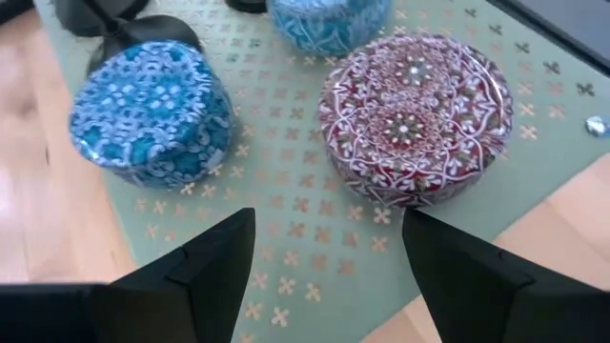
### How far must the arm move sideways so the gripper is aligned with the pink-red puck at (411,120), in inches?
Right: 0.9 inches.

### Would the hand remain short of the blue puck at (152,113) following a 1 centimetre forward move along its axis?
Yes.

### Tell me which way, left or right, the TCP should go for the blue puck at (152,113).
Left.

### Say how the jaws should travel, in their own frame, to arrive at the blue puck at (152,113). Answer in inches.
Left: 2.7 inches, up: 1.4 inches, forward: 0.8 inches.

